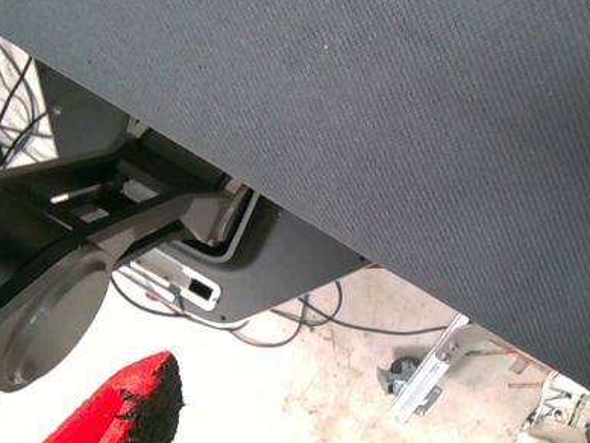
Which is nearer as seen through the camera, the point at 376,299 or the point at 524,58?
the point at 524,58

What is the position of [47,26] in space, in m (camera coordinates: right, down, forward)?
(-0.059, -0.047, 0.147)

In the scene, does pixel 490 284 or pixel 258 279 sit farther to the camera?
pixel 258 279

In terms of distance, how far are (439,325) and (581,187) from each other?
1.106 metres

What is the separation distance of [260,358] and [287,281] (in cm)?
60.3

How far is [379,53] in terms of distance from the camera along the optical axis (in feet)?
0.389

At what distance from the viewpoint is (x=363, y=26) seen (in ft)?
0.385

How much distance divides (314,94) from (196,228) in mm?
643

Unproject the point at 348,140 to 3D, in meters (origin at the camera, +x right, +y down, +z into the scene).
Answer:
(0.012, -0.018, 0.129)

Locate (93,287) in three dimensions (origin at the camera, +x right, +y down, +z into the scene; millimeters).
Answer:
(-159, 53, 481)

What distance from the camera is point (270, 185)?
0.464ft

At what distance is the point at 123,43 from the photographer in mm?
141

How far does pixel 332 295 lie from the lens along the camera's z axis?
4.082ft

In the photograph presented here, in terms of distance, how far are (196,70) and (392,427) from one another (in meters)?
1.336

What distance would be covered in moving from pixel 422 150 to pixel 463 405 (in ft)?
4.057

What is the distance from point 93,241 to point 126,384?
0.463 metres

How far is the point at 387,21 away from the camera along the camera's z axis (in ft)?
0.377

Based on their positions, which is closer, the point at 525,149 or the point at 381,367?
the point at 525,149

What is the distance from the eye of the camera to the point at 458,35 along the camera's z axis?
4.35 inches

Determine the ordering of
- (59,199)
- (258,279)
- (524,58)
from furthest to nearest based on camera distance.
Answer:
(258,279), (59,199), (524,58)

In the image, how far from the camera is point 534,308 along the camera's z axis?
0.128 metres

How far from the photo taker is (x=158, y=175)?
723 mm

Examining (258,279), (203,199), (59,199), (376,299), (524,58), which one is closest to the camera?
(524,58)
